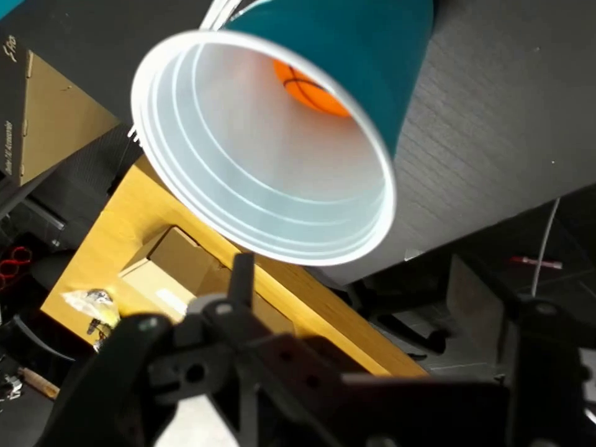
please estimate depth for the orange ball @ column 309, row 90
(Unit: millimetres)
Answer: roughly 209 millimetres
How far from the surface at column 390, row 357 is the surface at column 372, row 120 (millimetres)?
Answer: roughly 373 millimetres
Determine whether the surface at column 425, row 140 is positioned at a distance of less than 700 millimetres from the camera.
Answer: yes
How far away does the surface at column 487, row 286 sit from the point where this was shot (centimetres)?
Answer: roughly 13.9 centimetres
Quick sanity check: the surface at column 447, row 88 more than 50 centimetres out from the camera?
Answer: no
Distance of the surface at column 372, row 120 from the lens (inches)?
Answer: roughly 4.8 inches
